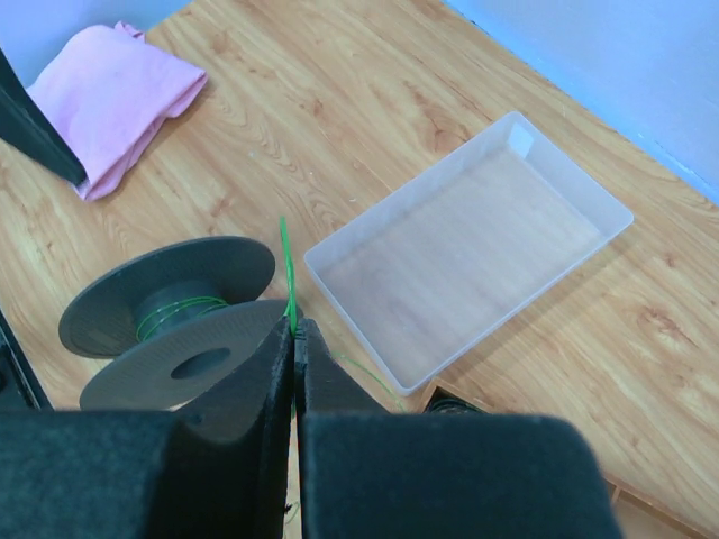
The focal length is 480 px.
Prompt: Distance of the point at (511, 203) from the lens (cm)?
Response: Around 56.7 cm

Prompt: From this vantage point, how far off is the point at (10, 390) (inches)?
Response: Around 20.0 in

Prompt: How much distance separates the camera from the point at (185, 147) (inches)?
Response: Around 24.1 in

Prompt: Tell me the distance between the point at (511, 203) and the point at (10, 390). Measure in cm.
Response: Around 60.5 cm

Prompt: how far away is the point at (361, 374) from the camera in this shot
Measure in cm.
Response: Around 50.7 cm

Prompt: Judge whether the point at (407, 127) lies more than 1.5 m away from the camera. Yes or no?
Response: No

